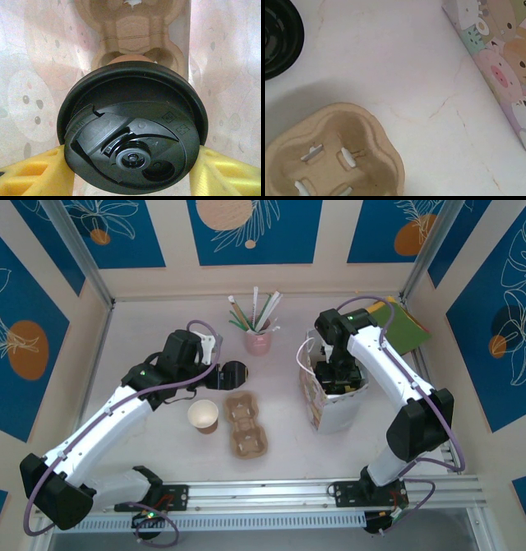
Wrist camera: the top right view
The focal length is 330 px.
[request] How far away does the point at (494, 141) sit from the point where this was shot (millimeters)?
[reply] It's 385 mm away.
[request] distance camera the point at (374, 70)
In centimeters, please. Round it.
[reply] It's about 34 cm away.
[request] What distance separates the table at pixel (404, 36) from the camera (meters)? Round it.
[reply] That's 0.36 m.
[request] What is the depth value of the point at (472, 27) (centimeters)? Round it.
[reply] It's roughly 35 cm from the lens.
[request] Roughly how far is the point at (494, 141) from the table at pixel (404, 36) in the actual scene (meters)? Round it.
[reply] It's about 0.16 m.
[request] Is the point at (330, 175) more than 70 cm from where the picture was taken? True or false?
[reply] False
